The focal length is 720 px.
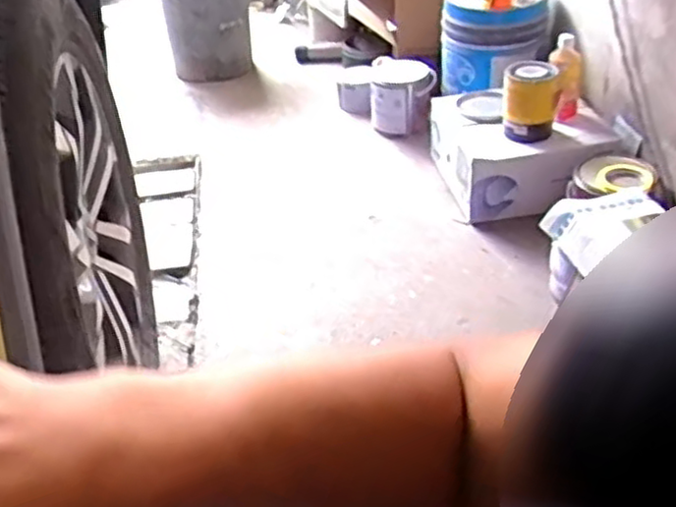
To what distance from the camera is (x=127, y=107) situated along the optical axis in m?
2.424

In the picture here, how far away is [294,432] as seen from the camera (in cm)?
28.7

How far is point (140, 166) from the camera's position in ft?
6.312

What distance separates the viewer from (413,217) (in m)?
1.637

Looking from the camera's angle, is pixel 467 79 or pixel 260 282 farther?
pixel 467 79

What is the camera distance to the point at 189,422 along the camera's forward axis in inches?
9.90

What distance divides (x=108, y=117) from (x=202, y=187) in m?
0.607

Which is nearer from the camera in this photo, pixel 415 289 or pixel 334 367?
pixel 334 367

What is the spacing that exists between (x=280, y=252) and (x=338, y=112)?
0.756 metres

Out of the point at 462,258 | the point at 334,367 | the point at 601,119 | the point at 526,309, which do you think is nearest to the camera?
the point at 334,367

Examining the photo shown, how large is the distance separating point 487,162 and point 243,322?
2.018 feet

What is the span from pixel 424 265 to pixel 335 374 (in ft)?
3.794

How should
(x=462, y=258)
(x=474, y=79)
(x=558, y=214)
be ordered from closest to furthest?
(x=558, y=214), (x=462, y=258), (x=474, y=79)

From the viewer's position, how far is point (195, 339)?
1.378 metres

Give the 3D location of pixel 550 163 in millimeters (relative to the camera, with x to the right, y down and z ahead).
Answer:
(457, -193, 1554)

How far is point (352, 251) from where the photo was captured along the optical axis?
1473 millimetres

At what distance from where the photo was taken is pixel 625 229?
114.1 centimetres

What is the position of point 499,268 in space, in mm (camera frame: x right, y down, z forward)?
(331, 31, 1482)

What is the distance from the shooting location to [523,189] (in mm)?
1579

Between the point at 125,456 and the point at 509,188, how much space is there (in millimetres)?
1426

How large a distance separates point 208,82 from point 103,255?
4.318 feet

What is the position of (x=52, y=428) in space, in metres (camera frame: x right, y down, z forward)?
(-0.088, 0.054, 0.222)
